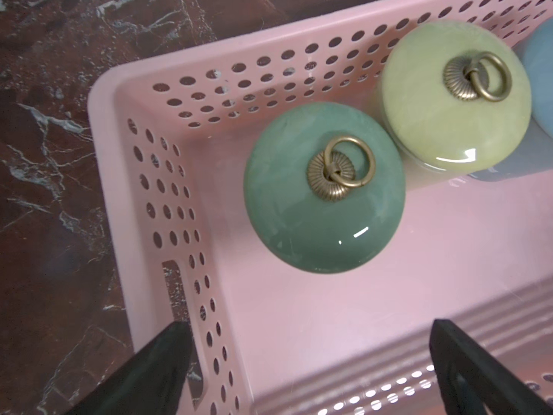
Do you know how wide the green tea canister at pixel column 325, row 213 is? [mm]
Probably around 78 mm.

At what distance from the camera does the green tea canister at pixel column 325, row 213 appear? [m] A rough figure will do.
The camera is 0.11 m from the green tea canister at pixel column 325, row 213.

